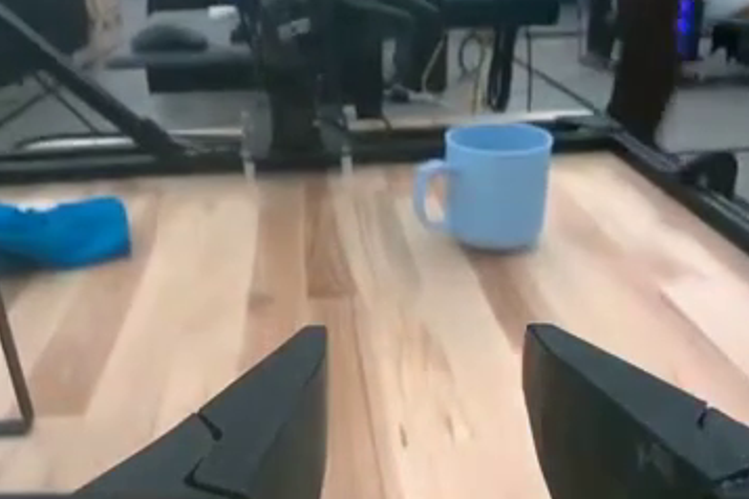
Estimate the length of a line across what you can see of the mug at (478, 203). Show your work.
Physical span: about 11.3 cm
Edges: (474, 248), (488, 123)
Apparent span = sqrt((488 - 474)^2 + (248 - 123)^2) = 126 px
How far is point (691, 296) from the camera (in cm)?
50.0
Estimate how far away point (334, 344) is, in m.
0.454
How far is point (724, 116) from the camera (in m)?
4.122
